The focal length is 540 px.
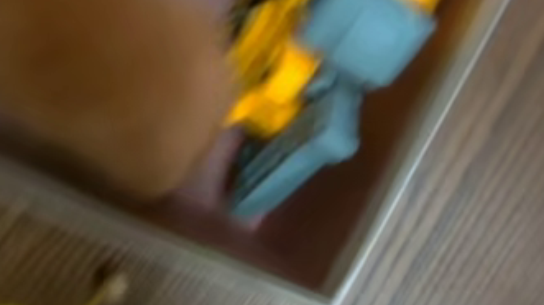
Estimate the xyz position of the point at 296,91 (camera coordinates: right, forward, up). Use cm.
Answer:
(0.8, 19.8, 2.2)

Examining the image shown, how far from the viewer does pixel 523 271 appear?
32.7cm

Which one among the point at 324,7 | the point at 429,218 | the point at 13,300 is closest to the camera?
the point at 324,7

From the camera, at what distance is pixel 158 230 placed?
0.194m

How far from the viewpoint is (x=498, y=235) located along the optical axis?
1.043 ft

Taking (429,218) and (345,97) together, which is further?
(429,218)

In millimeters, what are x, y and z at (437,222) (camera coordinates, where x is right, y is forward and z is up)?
(90, 305, -39)

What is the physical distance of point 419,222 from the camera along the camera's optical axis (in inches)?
11.88

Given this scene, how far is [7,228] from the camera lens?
238mm

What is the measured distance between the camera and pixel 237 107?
0.202 m

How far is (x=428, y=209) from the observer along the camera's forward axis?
11.88 inches

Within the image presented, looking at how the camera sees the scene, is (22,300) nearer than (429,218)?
Yes

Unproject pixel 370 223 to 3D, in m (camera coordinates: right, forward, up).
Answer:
(0.036, 0.204, -0.027)

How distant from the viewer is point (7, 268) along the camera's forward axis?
0.240 metres

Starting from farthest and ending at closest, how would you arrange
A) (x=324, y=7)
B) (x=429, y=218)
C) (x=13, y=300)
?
(x=429, y=218), (x=13, y=300), (x=324, y=7)

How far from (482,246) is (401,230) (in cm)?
5.3

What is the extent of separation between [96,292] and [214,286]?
6.0 centimetres

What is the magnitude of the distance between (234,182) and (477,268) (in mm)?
171

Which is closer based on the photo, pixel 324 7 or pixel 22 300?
pixel 324 7

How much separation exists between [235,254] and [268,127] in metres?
0.052

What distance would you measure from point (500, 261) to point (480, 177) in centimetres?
5.3

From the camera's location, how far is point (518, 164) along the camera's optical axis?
314 mm
